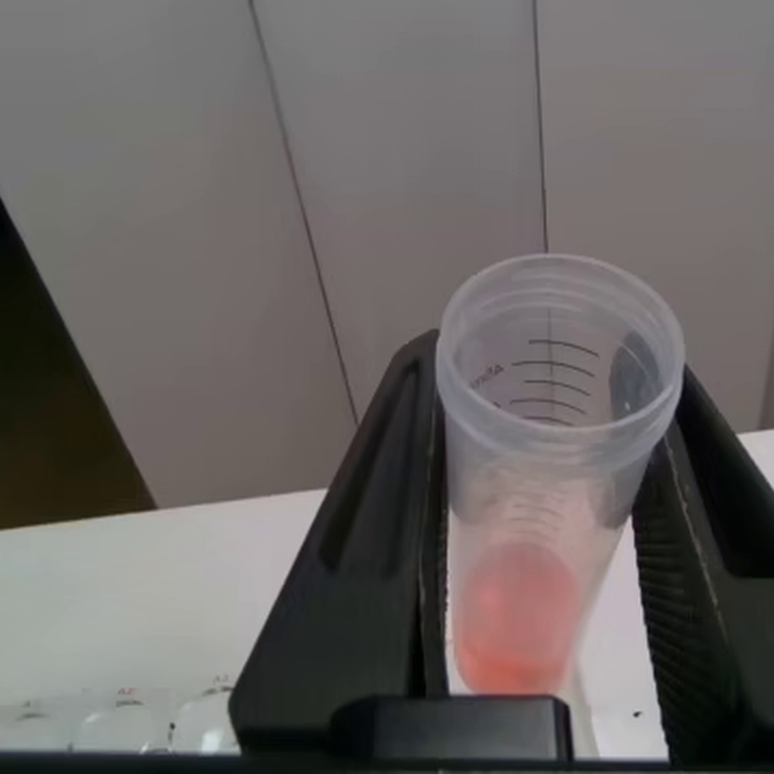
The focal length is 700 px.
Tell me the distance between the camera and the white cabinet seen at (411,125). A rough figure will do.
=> Looks like 107 cm.
